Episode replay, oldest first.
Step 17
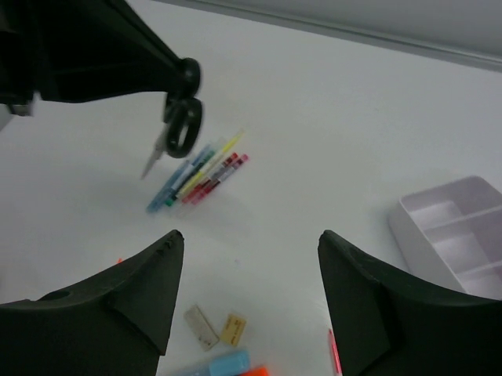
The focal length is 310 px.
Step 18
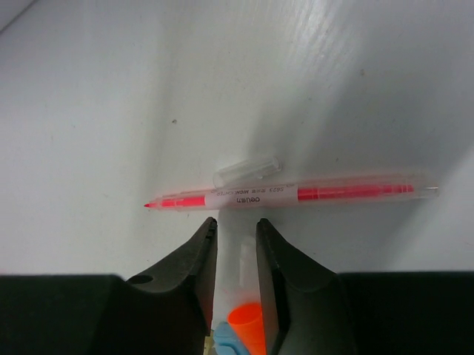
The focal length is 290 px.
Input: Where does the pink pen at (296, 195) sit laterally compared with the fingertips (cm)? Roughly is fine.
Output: 3 right
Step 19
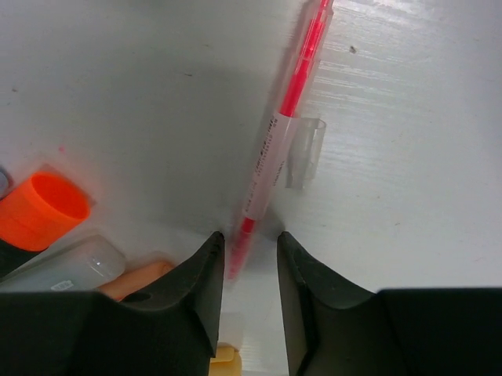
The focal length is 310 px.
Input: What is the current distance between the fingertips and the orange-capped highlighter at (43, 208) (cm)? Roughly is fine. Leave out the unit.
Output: 9
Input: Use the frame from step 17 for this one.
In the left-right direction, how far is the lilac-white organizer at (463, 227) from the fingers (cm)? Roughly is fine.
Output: 24 right
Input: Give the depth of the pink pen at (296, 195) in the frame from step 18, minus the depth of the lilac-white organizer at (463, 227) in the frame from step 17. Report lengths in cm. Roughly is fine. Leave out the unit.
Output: -22
